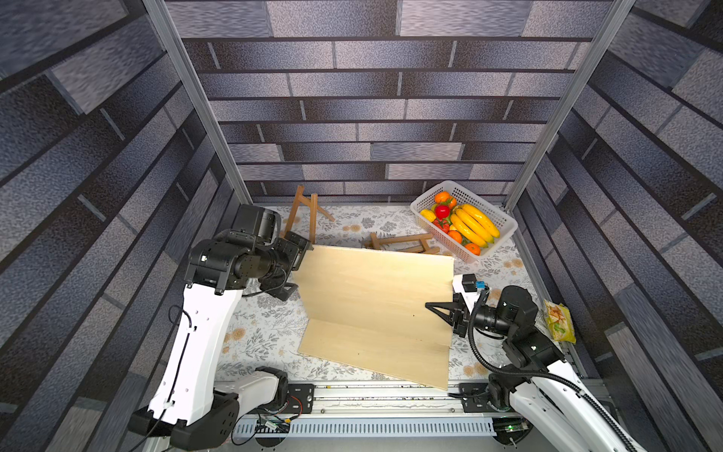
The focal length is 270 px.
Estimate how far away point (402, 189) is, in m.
1.221
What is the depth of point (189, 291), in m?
0.386
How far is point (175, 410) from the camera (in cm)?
35.8
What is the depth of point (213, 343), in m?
0.386
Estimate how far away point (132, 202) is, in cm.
64.5
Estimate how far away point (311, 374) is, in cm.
80.0
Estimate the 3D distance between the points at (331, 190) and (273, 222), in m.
0.742
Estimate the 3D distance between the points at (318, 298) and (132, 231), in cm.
54.3
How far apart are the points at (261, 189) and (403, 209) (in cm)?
63.7
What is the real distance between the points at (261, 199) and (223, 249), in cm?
92.7
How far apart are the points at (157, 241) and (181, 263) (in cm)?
12.1
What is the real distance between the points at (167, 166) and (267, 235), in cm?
50.5
